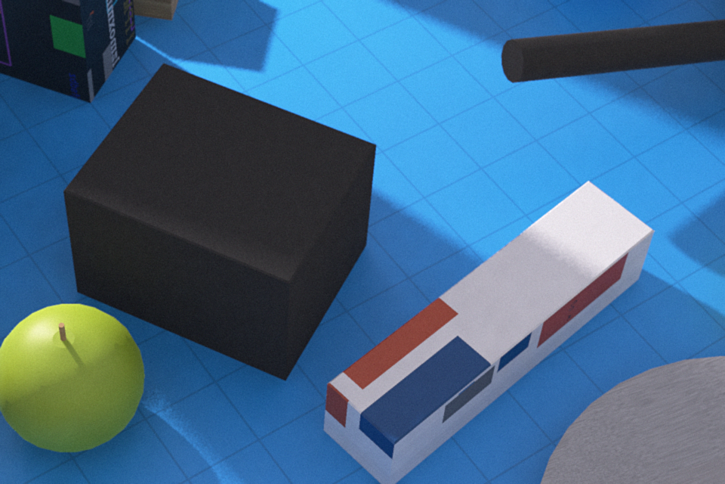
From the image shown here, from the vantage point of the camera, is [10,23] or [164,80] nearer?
[164,80]

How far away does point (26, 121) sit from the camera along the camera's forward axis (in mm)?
823

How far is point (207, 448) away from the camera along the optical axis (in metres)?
0.707

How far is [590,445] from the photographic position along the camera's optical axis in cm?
70.0

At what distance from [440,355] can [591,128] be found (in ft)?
0.673

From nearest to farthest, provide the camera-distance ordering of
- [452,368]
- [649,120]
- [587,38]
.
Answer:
[452,368] → [587,38] → [649,120]

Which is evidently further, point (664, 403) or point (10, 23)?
point (10, 23)

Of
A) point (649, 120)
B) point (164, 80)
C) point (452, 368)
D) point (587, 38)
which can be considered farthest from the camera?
point (649, 120)

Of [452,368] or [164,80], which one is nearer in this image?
[452,368]

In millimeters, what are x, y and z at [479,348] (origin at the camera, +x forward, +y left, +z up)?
(701, -53, -48)

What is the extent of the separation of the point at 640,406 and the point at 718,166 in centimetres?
17.7

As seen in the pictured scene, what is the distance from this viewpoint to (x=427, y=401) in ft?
2.237

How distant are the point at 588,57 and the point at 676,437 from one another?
199mm

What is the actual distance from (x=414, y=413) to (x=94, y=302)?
0.175 meters

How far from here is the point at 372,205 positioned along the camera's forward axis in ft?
2.631

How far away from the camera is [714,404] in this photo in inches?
28.45

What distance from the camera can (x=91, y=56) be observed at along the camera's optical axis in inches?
31.99

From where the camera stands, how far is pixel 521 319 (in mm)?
713

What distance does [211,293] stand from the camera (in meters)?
0.705

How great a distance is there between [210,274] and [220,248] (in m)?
0.018

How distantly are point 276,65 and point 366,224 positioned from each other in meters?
0.137

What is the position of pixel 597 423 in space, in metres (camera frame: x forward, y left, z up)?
(0.705, -0.106, -0.082)

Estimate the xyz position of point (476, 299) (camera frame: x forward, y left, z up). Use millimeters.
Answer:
(718, -53, -26)
